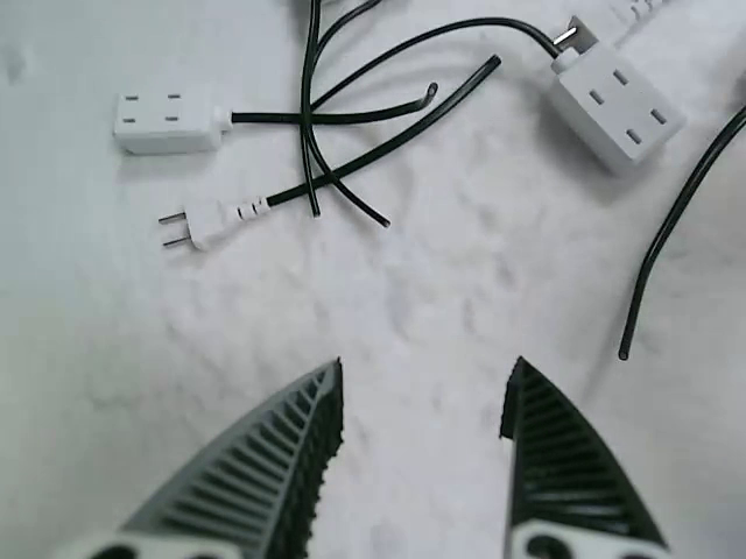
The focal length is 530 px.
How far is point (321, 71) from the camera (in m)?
0.265
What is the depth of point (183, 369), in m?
0.246
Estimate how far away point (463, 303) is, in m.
0.228
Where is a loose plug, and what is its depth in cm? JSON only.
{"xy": [199, 224], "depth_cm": 24.8}
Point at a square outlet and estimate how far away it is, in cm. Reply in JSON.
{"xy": [614, 110], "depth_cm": 21.0}
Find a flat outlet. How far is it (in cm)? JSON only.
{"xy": [164, 124], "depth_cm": 25.2}
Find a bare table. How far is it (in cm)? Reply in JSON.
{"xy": [467, 292], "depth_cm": 22.8}
